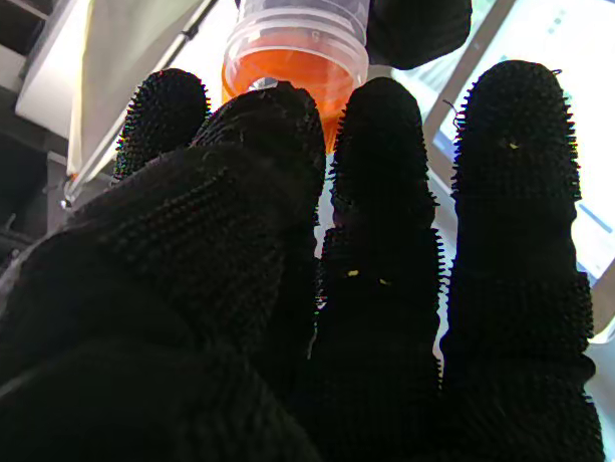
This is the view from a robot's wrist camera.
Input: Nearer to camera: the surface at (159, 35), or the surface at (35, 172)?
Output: the surface at (159, 35)
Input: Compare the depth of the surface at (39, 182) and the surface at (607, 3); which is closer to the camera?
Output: the surface at (607, 3)
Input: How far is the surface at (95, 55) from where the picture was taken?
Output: 179 centimeters
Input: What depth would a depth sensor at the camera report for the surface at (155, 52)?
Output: 145 centimeters
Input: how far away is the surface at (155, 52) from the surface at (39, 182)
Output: 225 centimeters
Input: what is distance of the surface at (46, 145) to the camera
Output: 337 centimeters
